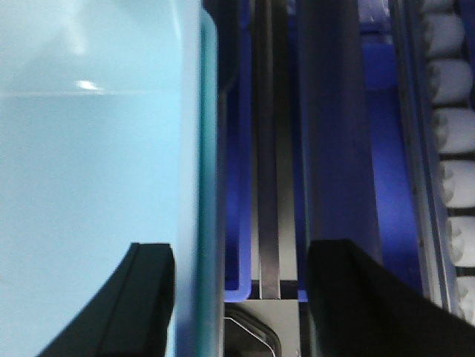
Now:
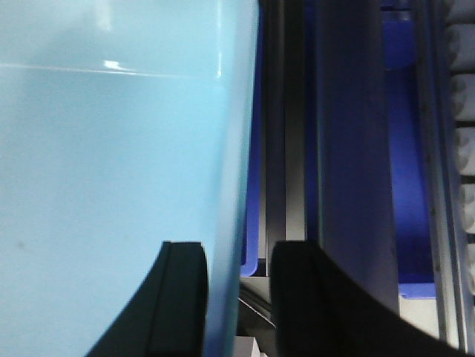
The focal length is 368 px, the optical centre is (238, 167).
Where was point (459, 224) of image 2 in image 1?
[447, 258]
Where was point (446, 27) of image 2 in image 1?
[426, 62]
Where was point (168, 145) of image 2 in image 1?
[155, 186]
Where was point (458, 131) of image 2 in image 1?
[442, 164]
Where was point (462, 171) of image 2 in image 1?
[447, 204]
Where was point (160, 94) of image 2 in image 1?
[147, 135]
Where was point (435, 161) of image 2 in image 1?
[421, 193]
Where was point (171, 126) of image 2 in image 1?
[158, 167]
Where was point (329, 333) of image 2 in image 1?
on the gripper
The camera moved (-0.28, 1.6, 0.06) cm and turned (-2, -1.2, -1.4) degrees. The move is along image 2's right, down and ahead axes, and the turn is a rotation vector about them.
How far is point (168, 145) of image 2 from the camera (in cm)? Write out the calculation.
In image 1: (155, 186)
Lens distortion: small
With the camera's turn undone = (155, 186) rotated by (2, 1.2, 1.4) degrees = (163, 171)
Parallax in y = 171 - 145 = 26 px
Pixels from centre = 171 - 167 = 4 px
Depth = (focal length × move down - pixels from centre × move ahead) / parallax = (368 × 1.6 - 4 × 0.06) / 26 = (588.8 - 0.24) / 26 = 588.56 / 26 = 22.6 cm
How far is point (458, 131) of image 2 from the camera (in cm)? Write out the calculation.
In image 1: (442, 164)
Lens distortion: small
With the camera's turn undone = (442, 164) rotated by (2, 1.2, 1.4) degrees = (453, 156)
Parallax in y = 156 - 131 = 25 px
Pixels from centre = 156 - 167 = -11 px
Depth = (focal length × move down - pixels from centre × move ahead) / parallax = (368 × 1.6 - (-11) × 0.06) / 25 = (588.8 - (-0.66)) / 25 = 589.46 / 25 = 23.6 cm
